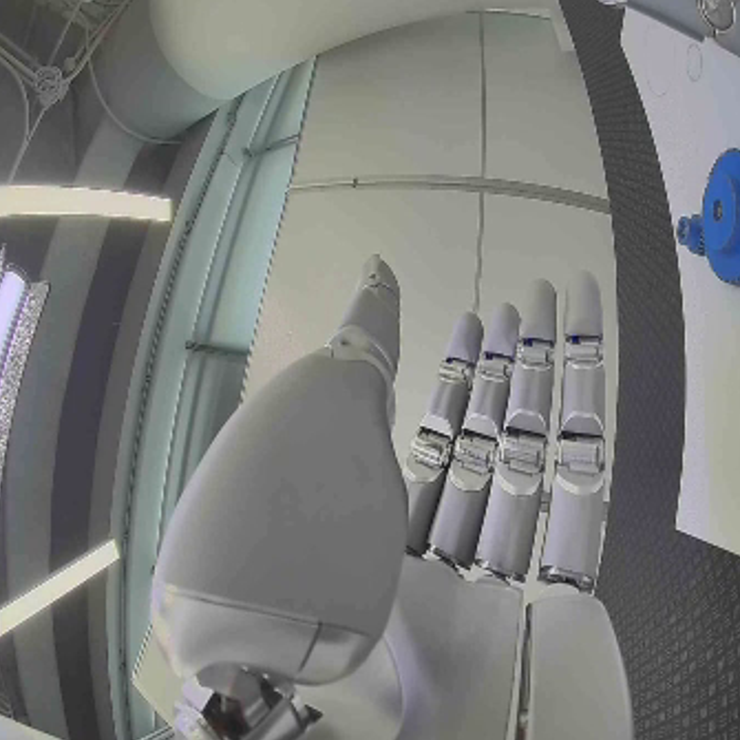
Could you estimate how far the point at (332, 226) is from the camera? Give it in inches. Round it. Roughly 41 inches
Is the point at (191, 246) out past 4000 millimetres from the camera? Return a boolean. False
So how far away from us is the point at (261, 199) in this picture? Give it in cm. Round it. Roughly 179 centimetres
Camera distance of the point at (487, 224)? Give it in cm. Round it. Roughly 83 centimetres
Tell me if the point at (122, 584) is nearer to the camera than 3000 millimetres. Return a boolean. True
